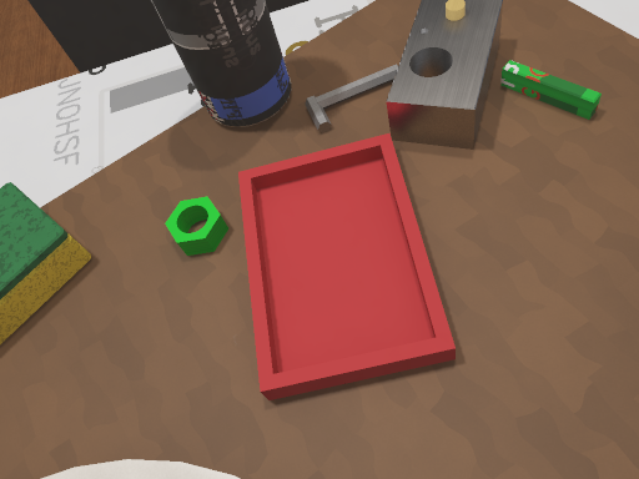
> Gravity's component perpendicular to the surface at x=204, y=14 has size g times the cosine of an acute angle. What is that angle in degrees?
90
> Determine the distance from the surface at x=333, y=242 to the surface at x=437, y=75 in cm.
11.3
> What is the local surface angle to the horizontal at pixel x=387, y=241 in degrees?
0
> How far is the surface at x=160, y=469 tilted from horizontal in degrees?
6
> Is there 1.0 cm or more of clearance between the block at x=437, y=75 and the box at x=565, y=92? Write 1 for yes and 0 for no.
0
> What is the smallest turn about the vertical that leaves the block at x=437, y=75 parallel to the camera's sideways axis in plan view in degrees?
72
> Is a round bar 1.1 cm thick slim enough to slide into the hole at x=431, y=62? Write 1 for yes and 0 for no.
1
